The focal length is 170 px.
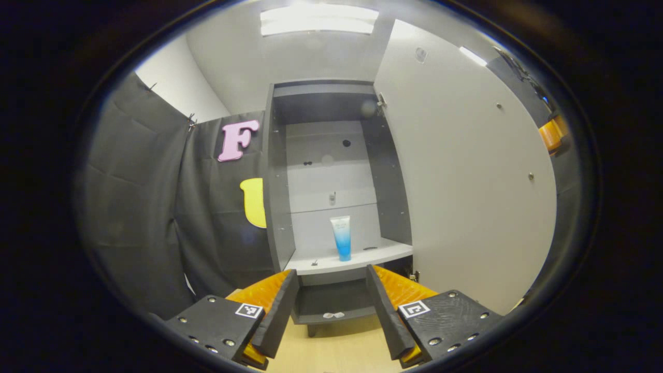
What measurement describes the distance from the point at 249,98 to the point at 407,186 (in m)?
2.67

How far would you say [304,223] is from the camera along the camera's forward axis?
0.65 m

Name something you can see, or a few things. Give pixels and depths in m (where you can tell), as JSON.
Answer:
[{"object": "grey cabinet", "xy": [276, 207]}, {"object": "blue-and-white tube", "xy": [341, 238], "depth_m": 0.414}]

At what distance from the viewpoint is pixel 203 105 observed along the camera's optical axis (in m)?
1.36

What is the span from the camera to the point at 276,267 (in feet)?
1.10

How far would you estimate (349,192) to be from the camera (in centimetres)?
69.7

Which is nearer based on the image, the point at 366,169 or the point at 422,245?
the point at 422,245

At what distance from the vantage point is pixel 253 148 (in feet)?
3.12

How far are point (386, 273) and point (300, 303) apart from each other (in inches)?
20.57

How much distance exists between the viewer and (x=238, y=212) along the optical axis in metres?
0.83

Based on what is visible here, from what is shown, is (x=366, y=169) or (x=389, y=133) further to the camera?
(x=366, y=169)

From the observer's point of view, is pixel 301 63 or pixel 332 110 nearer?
pixel 332 110

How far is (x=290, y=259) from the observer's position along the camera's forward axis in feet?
1.50

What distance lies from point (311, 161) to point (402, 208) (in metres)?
0.44

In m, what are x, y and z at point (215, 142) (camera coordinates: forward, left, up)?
(0.918, 0.801, 0.368)

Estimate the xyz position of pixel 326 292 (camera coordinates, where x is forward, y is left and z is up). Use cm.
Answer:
(52.5, 1.3, -45.8)

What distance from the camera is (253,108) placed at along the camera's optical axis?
226.7 centimetres

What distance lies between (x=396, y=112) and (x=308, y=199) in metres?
0.49
